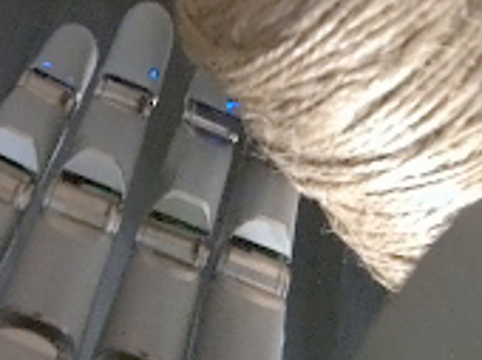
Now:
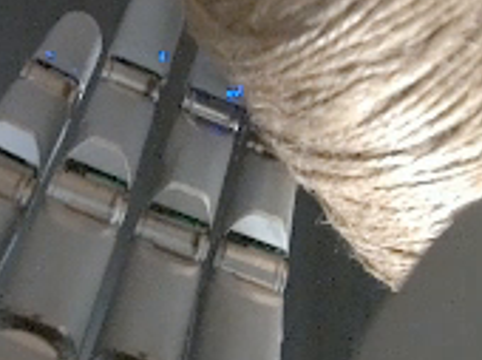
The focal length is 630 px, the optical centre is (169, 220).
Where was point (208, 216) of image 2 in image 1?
moved
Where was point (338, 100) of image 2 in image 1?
moved
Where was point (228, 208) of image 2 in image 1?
moved
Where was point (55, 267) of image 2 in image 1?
moved
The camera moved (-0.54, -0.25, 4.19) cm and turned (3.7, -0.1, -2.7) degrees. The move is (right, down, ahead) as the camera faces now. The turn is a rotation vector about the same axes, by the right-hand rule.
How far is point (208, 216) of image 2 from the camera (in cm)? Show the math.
In image 1: it moved, so can't triangulate
Estimated depth ≈ 12.5 cm
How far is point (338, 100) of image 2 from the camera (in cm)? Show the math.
In image 1: it moved, so can't triangulate
Estimated depth ≈ 11.3 cm
